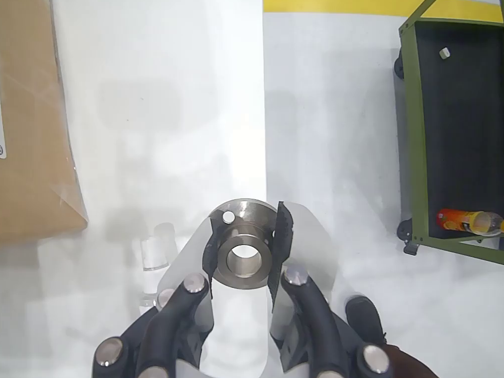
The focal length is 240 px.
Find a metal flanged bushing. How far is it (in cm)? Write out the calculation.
Pixel: (249, 221)
Endpoints: (243, 199), (243, 289)
Span in the image = 289 − 199 = 90 px
Real span ≈ 4.9 cm
Depth = focal length × real span / span in the image = 240 × 4.9 / 90 = 13.1 cm
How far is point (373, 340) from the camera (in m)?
0.798
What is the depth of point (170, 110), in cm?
21.0
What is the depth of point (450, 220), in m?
0.653
